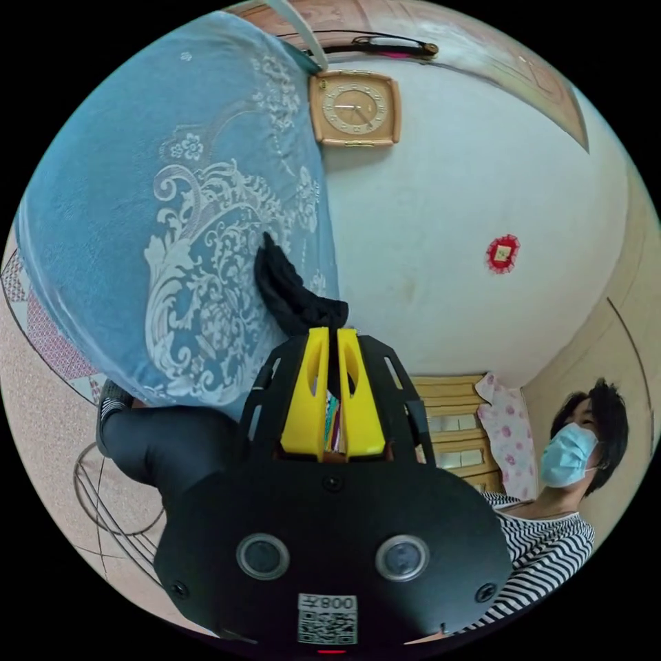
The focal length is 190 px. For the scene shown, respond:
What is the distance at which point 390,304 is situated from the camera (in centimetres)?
180.9

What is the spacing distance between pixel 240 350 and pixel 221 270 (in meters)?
0.177

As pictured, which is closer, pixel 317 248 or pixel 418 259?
pixel 317 248

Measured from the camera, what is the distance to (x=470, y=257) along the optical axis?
127.9 centimetres

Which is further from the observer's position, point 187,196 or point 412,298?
point 412,298

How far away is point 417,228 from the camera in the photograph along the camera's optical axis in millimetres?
1211

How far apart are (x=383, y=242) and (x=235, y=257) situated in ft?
4.167

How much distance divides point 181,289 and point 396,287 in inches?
65.45

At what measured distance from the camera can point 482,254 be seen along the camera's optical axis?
48.56 inches

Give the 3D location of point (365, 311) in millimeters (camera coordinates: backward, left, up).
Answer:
(-1926, -329, 253)

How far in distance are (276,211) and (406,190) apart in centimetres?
101.5

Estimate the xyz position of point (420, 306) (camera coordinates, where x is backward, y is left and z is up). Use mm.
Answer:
(-1774, -852, 293)

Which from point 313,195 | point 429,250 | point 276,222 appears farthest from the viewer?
point 429,250

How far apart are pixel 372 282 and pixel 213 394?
5.132 feet

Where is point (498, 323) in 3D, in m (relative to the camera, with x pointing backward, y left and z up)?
(-1.759, -1.927, 0.147)

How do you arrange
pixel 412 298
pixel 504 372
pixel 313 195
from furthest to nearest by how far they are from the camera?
pixel 504 372 → pixel 412 298 → pixel 313 195

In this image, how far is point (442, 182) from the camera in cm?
91.6

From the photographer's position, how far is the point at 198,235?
0.253 metres

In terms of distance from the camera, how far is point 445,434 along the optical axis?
2.153 m

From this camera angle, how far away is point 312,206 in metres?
0.845

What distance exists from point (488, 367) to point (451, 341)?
1.130 meters

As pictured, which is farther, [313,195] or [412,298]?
[412,298]

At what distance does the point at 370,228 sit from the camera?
1281 millimetres
